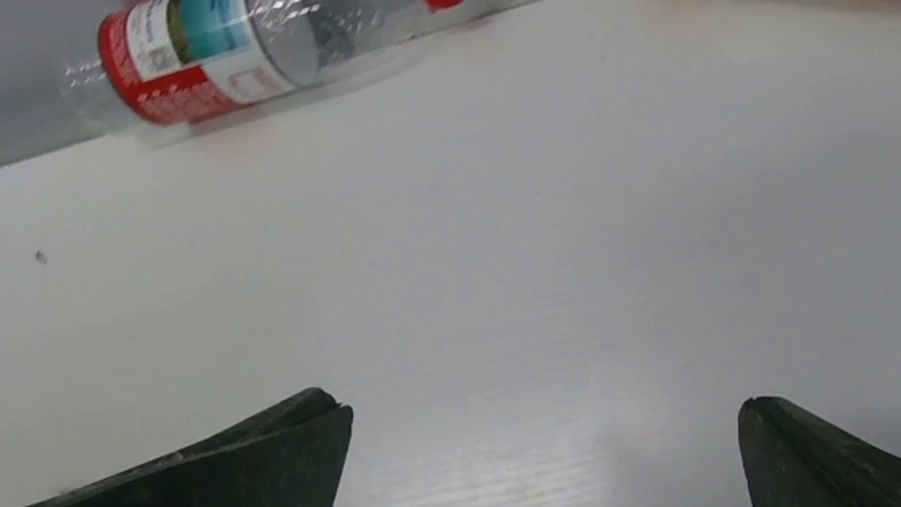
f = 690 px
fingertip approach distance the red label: 24.6 cm.
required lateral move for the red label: Left.
